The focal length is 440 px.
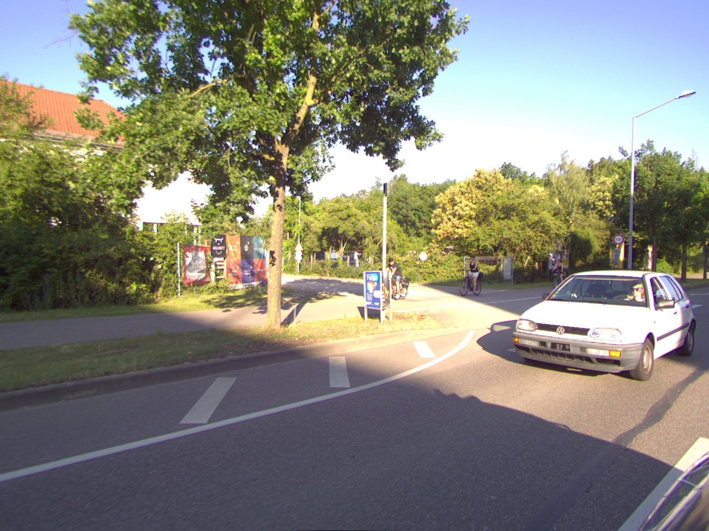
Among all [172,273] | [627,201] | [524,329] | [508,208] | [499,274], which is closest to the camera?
[524,329]

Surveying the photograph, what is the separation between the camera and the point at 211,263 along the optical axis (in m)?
18.6

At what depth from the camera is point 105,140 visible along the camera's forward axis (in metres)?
6.58

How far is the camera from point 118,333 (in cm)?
824

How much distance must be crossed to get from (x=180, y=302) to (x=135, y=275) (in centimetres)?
164

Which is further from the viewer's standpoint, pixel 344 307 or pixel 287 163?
pixel 344 307

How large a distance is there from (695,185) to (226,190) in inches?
1232

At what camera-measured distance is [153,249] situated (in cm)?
1540

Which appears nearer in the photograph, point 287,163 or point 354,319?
point 287,163

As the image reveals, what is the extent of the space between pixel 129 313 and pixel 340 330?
5.80 m

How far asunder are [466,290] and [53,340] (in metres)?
18.6

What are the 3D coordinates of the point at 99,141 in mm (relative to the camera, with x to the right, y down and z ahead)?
(-3851, -1808, 6483)

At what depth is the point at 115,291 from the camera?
1321 cm

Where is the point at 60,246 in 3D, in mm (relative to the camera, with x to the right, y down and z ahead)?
(-8355, -520, 12194)

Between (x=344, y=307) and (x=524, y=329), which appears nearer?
(x=524, y=329)

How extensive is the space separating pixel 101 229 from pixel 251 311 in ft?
21.6

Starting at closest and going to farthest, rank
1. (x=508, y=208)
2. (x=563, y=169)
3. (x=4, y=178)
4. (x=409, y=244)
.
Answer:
(x=4, y=178)
(x=508, y=208)
(x=409, y=244)
(x=563, y=169)

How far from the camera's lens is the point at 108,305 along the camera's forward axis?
487 inches

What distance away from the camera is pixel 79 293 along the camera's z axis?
12130mm

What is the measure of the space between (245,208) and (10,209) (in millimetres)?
10659

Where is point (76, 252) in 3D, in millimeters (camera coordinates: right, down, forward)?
(-8447, -386, 13049)

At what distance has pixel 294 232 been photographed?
4348 centimetres

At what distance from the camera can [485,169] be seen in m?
36.3
